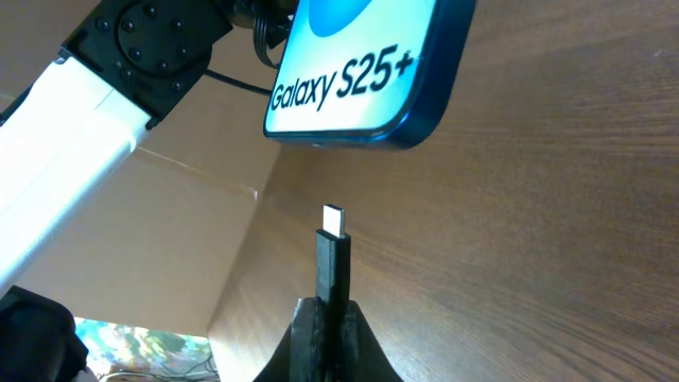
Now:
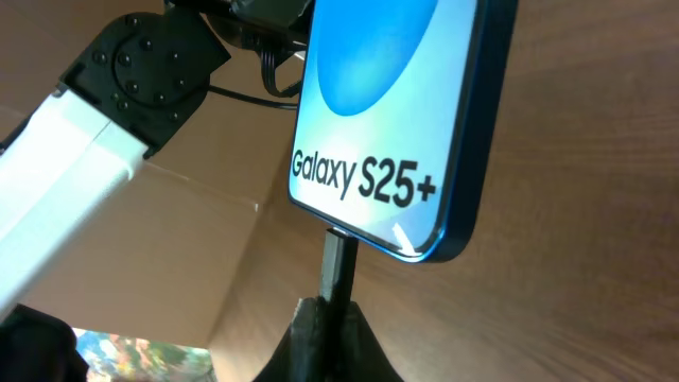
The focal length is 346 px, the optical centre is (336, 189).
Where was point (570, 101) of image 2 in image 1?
[590, 81]
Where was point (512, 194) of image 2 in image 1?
[527, 180]
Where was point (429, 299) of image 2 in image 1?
[437, 288]
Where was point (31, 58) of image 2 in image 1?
[20, 38]
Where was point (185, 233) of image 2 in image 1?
[183, 221]
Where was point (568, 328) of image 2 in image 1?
[587, 319]
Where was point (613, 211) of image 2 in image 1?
[638, 197]
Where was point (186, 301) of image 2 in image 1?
[184, 289]
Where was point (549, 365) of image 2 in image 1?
[566, 357]
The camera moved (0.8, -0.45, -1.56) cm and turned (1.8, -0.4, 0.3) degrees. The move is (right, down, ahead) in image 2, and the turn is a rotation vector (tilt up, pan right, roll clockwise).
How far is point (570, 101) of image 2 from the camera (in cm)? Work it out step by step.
In image 1: (590, 81)
Lens distortion: small
Corrected for the turn = (590, 81) rotated by (-1.8, 0.4, -0.3) degrees = (591, 91)
Parallax in x = 591 - 570 = 21 px
Pixels from centre = 591 - 336 = 255 px
Depth = (focal length · move right - pixels from centre · move ahead) / parallax = (346 · 0.8 - 255 · (-1.56)) / 21 = (276.8 - (-397.8)) / 21 = 674.6 / 21 = 32.1 cm
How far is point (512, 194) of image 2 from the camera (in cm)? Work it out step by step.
In image 1: (527, 180)
Lens distortion: small
Corrected for the turn = (527, 180) rotated by (-1.8, 0.4, -0.3) degrees = (530, 190)
Parallax in x = 530 - 512 = 18 px
Pixels from centre = 530 - 336 = 194 px
Depth = (focal length · move right - pixels from centre · move ahead) / parallax = (346 · 0.8 - 194 · (-1.56)) / 18 = (276.8 - (-302.64)) / 18 = 579.44 / 18 = 32.2 cm
